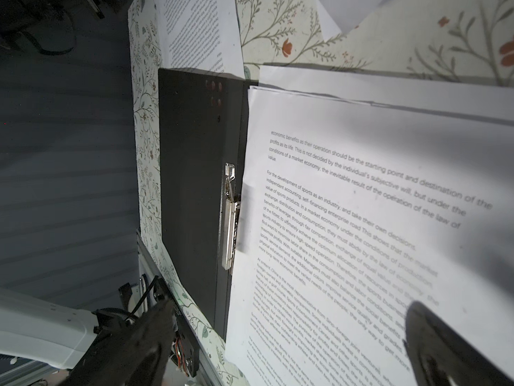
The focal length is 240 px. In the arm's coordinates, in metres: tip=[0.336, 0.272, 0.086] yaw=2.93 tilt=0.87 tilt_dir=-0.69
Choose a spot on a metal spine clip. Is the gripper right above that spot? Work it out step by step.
Metal spine clip: pixel (230, 200)
Where the gripper would land: (372, 260)
Gap right in the image ≈ -0.144 m
Gap up in the image ≈ 0.017 m
Image right, in the arm's axes = (cos(yaw), sin(yaw)) = (cos(2.93), sin(2.93)) = (-0.978, 0.210)
Image up, in the arm's axes = (-sin(yaw), cos(yaw)) = (-0.210, -0.978)
Move = gap right × image right + gap up × image up = -0.144 × (-0.978, 0.210) + 0.017 × (-0.210, -0.978) = (0.137, -0.047) m
Goal = tip + move = (0.336, 0.272) + (0.137, -0.047) = (0.473, 0.225) m
Length of the move = √(0.137² + (-0.047)²) = 0.145 m
Lined up (within 0.02 m)? 0.145 ≥ 0.02, so no
